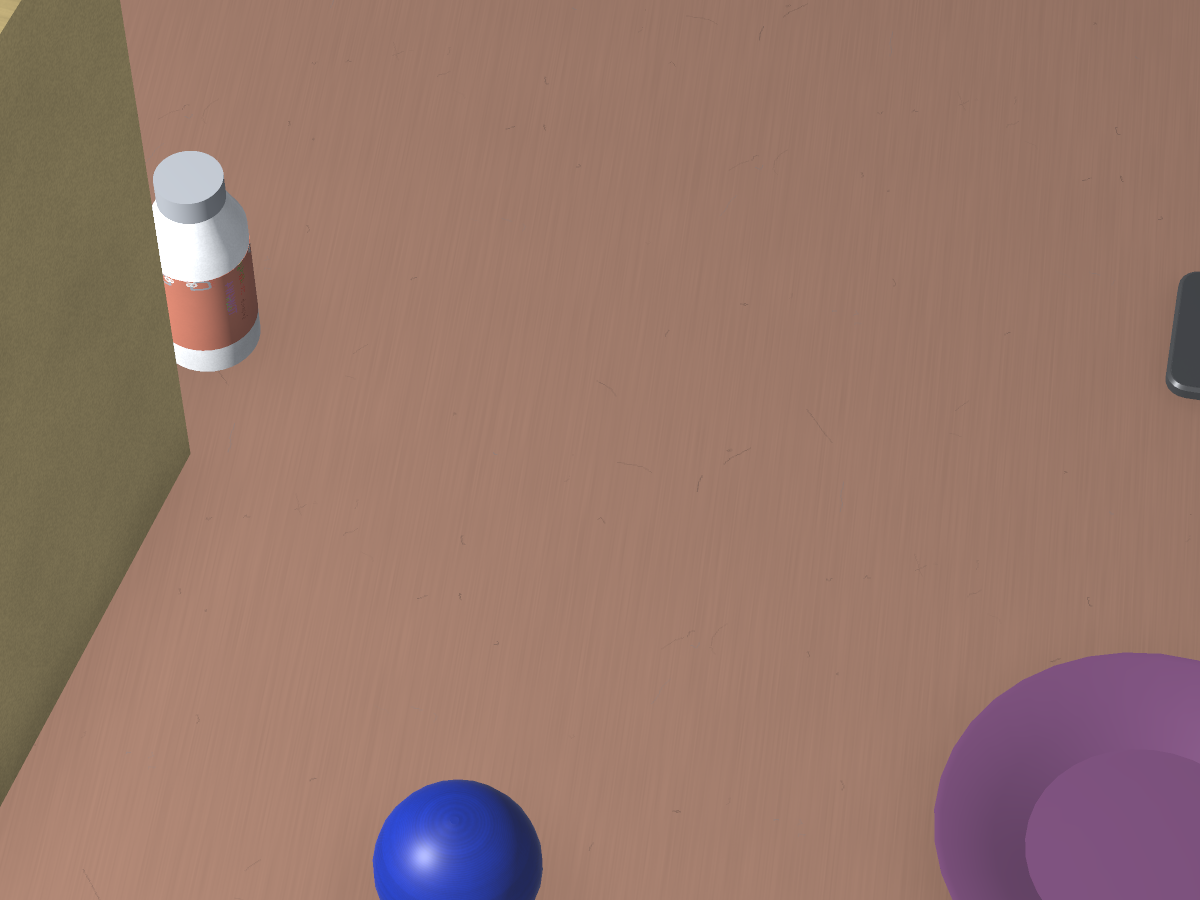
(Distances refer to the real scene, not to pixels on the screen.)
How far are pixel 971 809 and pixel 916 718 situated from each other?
0.058 metres

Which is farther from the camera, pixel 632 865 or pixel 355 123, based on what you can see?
pixel 355 123

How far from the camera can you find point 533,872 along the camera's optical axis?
58.28 inches

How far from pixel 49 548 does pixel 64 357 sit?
0.088 metres

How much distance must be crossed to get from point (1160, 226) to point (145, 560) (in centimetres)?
48.5

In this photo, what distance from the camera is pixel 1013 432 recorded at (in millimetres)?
1663

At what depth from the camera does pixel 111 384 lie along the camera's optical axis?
1.540 metres

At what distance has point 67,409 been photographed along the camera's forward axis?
1.499 meters

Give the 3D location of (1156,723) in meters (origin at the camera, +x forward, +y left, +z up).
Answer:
(1.561, -0.228, -0.112)

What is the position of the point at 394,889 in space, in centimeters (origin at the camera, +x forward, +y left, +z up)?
(147.2, 7.9, -17.0)

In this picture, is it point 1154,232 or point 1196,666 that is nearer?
point 1196,666

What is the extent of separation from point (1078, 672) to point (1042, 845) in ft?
0.255

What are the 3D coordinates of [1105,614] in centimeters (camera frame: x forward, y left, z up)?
(160.5, -21.3, -6.9)

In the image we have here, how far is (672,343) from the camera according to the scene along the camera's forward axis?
1.694 metres

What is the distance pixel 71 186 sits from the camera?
4.717 ft

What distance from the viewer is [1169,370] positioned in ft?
5.489

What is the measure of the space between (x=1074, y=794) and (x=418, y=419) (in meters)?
0.336

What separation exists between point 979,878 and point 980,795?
39mm

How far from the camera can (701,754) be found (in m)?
1.564

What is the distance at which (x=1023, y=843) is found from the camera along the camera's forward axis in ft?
5.027

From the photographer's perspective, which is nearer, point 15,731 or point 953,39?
point 15,731
